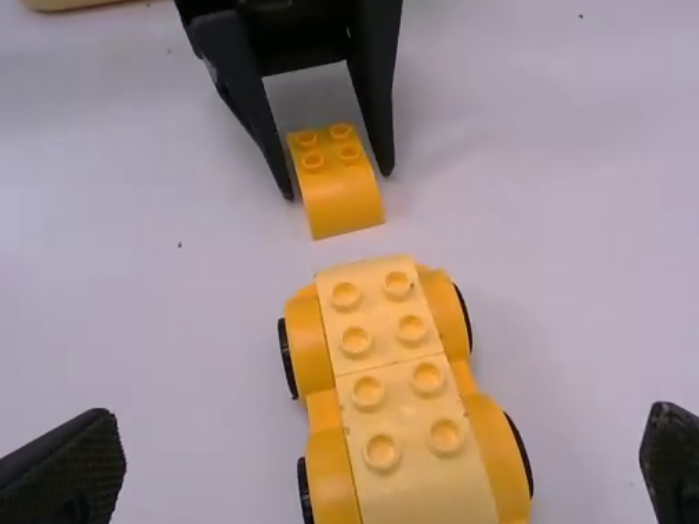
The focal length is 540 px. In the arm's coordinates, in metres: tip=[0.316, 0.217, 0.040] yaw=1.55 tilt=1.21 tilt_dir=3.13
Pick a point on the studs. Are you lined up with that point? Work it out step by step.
Studs: pixel (381, 451)
Going straight down, the gripper lands at: (386, 513)
Offset right in the image ≈ 0.000 m
Offset up in the image ≈ 0.014 m
Image right, in the arm's axes = (cos(yaw), sin(yaw)) = (cos(1.55), sin(1.55)) = (0.021, 1.000)
Image up, in the arm's axes = (-sin(yaw), cos(yaw)) = (-1.000, 0.021)
Move = offset right · image right + offset up · image up = 0.000 · (0.021, 1.000) + 0.014 · (-1.000, 0.021) = (-0.014, 0.000) m
Target = tip + move = (0.316, 0.217) + (-0.014, 0.000) = (0.302, 0.217) m
Length of the move = √((-0.014)² + 0.000²) = 0.014 m
Lined up (within 0.02 m)? 0.014 < 0.02, so yes
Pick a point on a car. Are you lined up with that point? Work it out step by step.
Car: pixel (395, 383)
Going straight down, the gripper lands at: (386, 513)
Offset right in the image ≈ 0.003 m
Offset up in the image ≈ 0.032 m
Image right, in the arm's axes = (cos(yaw), sin(yaw)) = (cos(1.55), sin(1.55)) = (0.021, 1.000)
Image up, in the arm's axes = (-sin(yaw), cos(yaw)) = (-1.000, 0.021)
Move = offset right · image right + offset up · image up = 0.003 · (0.021, 1.000) + 0.032 · (-1.000, 0.021) = (-0.032, 0.004) m
Target = tip + move = (0.316, 0.217) + (-0.032, 0.004) = (0.284, 0.221) m
Length of the move = √((-0.032)² + 0.004²) = 0.032 m
Lined up (within 0.02 m)? 0.032 ≥ 0.02, so no
